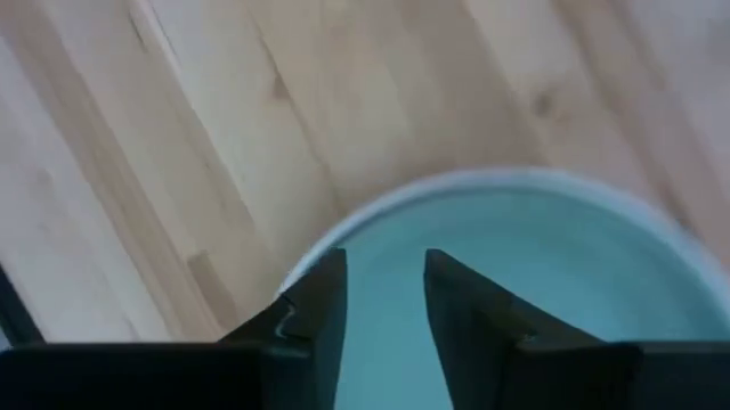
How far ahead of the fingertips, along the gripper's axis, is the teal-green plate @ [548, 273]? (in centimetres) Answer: 4.2
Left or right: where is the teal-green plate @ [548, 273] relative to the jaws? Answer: right
